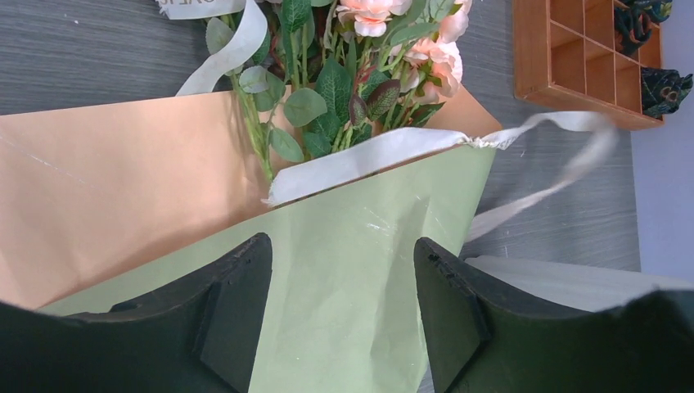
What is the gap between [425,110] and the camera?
0.349 metres

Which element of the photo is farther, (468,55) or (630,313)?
(468,55)

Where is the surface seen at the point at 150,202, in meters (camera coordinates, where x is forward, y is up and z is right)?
(0.255, -0.003, -0.143)

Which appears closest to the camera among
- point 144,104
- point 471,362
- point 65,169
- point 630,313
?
point 630,313

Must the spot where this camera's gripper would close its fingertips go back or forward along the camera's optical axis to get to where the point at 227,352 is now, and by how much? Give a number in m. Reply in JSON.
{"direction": "back", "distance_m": 0.057}

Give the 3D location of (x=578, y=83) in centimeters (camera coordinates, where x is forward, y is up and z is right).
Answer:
(48.7, 16.0, 32.2)

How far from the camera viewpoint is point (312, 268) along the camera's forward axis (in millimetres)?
266

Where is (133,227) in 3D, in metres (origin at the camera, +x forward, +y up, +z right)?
(0.249, -0.020, -0.151)

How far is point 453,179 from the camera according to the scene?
288 mm

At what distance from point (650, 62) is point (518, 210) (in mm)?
399

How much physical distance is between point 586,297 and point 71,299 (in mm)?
371

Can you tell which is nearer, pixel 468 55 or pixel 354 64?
pixel 354 64

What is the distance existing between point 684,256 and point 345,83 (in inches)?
27.18

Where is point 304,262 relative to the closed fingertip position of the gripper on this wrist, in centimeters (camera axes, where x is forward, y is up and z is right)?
(11.6, -3.0, -3.0)

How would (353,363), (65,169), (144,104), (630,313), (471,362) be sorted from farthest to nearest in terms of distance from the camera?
(353,363)
(144,104)
(65,169)
(471,362)
(630,313)

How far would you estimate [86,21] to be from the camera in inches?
9.50

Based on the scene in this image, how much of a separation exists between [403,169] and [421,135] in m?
0.038

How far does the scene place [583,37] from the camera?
48.2 cm

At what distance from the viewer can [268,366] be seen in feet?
0.862

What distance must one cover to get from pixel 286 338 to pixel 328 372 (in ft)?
0.141

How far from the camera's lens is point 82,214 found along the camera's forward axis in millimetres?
235

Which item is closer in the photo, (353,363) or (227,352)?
(227,352)

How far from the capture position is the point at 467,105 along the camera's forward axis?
359 mm

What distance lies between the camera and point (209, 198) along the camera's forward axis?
275 mm

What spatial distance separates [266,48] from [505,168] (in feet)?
1.111

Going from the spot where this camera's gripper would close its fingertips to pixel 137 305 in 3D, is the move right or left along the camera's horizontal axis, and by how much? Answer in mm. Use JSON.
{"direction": "left", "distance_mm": 40}

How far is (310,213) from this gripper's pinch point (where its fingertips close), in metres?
0.120
